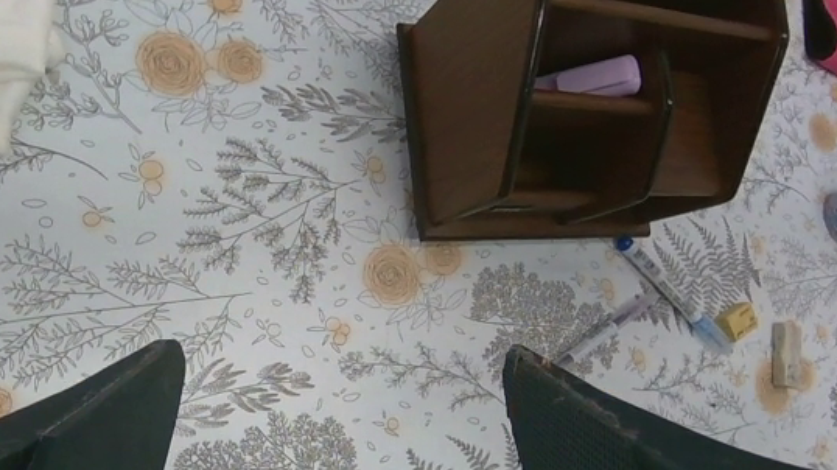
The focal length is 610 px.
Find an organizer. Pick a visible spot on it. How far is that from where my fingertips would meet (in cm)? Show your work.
Where the fingertips would meet: pixel (338, 356), depth ≈ 14.9 cm
Organizer: pixel (514, 161), depth ≈ 31.3 cm
Ahead = object depth - fingertip depth = 31.3 - 14.9 = 16.4 cm
Right of the fingertips ≈ 8.9 cm
Down from the fingertips ≈ -8.0 cm
Straight-line distance = sqrt(ahead^2 + right^2 + down^2) = sqrt(16.4^2 + 8.9^2 + (-8.0)^2) = 20.3 cm
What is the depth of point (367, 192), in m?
0.390
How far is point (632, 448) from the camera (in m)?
0.083
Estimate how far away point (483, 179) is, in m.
0.331
